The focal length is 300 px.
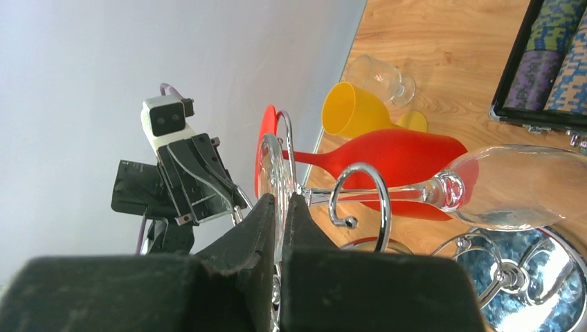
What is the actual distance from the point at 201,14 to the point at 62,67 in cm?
30.5

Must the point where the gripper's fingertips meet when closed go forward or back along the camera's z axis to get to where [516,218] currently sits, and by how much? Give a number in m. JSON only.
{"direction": "forward", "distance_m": 0.023}

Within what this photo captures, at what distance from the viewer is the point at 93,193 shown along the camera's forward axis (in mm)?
712

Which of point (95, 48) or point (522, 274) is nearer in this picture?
point (522, 274)

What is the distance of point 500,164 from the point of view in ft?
0.58

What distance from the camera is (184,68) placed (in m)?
0.68

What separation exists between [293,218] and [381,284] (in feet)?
0.25

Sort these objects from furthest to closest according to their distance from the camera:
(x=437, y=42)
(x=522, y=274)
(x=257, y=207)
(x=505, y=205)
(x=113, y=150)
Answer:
(x=113, y=150)
(x=437, y=42)
(x=522, y=274)
(x=505, y=205)
(x=257, y=207)

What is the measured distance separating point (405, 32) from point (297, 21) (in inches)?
10.95

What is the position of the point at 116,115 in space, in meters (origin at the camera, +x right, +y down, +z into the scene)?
(-0.394, -0.110, 0.669)

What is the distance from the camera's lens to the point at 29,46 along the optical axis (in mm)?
569

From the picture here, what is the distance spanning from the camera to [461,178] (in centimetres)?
17.5

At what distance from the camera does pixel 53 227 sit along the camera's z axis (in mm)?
708

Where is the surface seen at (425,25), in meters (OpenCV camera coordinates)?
(0.249, -0.257, 0.544)

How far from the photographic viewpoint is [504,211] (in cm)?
17.1

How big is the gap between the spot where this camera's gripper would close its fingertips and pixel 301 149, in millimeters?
734

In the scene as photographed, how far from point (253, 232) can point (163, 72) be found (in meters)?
0.68

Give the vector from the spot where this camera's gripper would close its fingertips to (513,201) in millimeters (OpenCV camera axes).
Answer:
(135, 4, 21)

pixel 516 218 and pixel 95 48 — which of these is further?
pixel 95 48

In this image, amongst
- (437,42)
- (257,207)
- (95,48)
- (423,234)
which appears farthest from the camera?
(95,48)

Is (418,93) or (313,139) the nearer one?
(418,93)

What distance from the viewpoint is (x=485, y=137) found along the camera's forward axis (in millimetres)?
417

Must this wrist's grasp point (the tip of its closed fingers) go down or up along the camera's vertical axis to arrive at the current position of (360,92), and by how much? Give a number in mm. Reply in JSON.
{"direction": "up", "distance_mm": 125}

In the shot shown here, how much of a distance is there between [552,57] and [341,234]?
0.46m

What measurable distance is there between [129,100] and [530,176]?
0.72 m

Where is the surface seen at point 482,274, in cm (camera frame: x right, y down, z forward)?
(24.3, 13.9, 37.2)

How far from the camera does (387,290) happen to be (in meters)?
0.03
